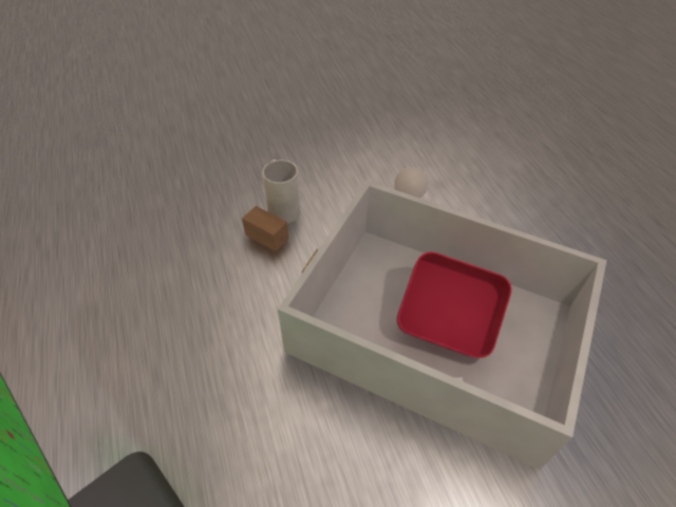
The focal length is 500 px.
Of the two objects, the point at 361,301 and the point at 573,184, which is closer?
the point at 361,301

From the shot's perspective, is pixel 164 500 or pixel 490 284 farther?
pixel 490 284

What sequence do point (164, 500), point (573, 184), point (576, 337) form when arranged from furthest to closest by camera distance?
point (573, 184) → point (576, 337) → point (164, 500)

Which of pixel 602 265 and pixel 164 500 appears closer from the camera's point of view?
pixel 164 500

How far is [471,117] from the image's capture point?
47.20 inches

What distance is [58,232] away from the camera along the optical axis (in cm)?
95.0

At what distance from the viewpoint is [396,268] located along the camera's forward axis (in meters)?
0.90

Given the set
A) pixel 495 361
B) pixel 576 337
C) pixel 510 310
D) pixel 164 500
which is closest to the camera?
pixel 164 500

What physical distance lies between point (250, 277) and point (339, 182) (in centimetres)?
29.5

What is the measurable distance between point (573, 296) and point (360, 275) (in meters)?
0.35

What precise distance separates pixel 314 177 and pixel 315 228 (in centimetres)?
14.6

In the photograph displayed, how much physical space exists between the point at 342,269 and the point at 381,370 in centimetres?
25.1

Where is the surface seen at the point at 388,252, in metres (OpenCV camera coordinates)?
(0.092, -0.001, 0.921)

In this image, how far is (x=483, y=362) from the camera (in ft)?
2.55

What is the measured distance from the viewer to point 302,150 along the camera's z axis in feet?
3.66

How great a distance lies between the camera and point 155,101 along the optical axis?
1.23 m

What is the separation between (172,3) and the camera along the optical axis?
1579mm

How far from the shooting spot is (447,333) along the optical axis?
0.79m

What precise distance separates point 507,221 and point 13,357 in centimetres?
88.7

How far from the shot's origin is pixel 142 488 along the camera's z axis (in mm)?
651

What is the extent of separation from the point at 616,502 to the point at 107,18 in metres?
1.71

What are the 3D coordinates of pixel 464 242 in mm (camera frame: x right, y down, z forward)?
(215, -19, 856)

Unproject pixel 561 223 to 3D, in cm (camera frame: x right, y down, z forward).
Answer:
(43.4, -5.8, 97.6)
